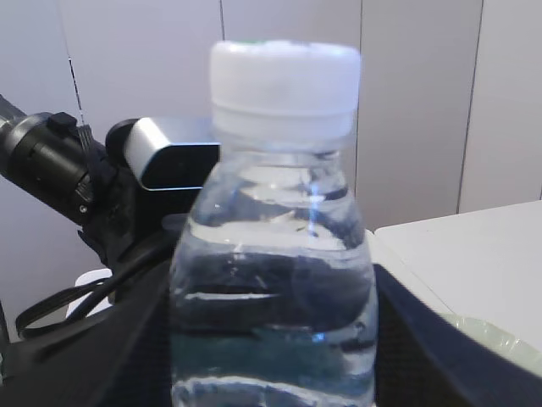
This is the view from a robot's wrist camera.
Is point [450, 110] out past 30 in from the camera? Yep.
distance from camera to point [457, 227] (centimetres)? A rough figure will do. Roughly 96 cm.
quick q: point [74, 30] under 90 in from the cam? Yep.
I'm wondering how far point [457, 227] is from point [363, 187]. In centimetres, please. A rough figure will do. My estimate is 55 cm.
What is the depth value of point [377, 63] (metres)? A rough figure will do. Point [377, 63] sits about 1.34 m away.
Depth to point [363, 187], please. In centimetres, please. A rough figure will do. I'd say 150 cm.
